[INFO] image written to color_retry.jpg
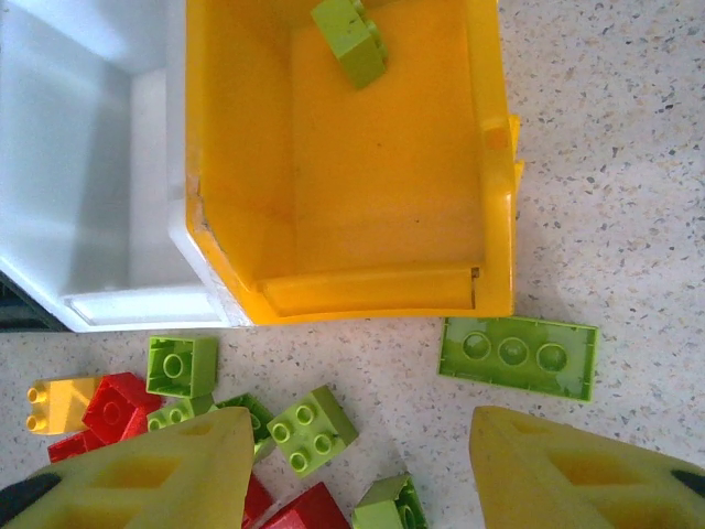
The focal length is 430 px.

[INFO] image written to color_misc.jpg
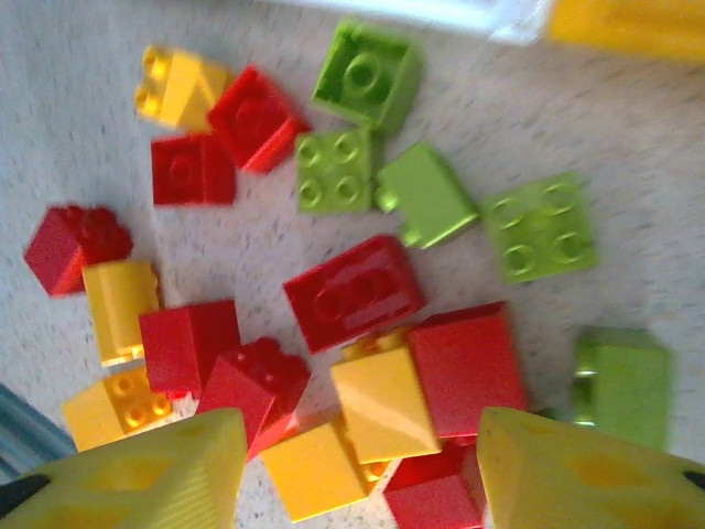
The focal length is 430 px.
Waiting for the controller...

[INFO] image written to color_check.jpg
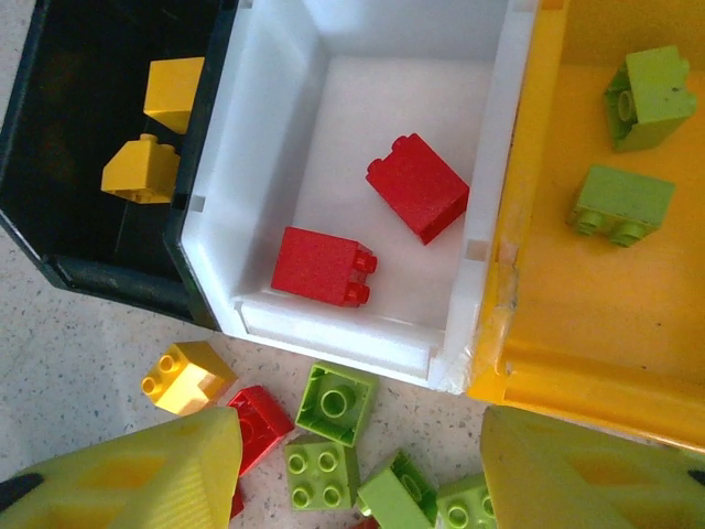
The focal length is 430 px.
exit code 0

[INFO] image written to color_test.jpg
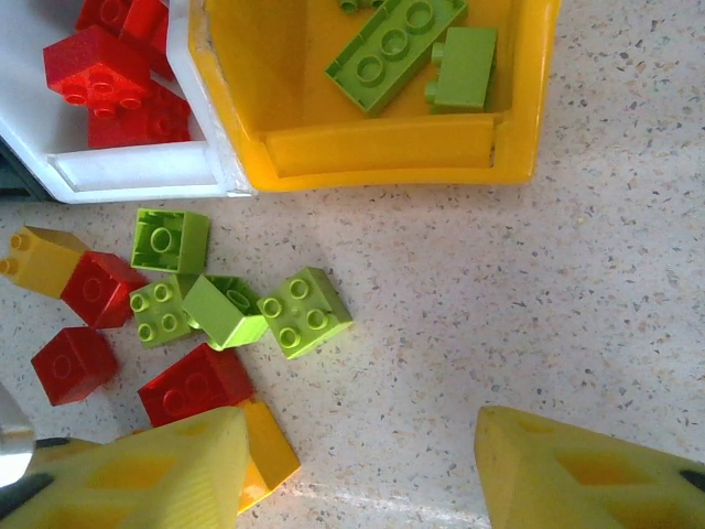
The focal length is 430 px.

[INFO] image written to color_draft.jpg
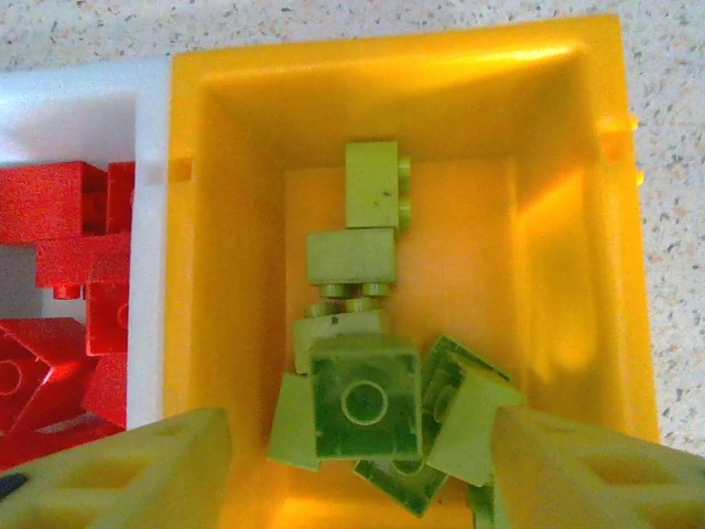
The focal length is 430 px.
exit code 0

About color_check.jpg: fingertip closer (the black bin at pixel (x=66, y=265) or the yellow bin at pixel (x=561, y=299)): The yellow bin.
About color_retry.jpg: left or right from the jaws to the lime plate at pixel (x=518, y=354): Right.
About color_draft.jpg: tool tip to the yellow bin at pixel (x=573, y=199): 82 mm.
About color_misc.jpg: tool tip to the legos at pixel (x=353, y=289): 79 mm.
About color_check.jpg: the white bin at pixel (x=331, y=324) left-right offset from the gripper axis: 12 mm left.
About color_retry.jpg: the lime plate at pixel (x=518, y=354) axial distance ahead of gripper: 85 mm.
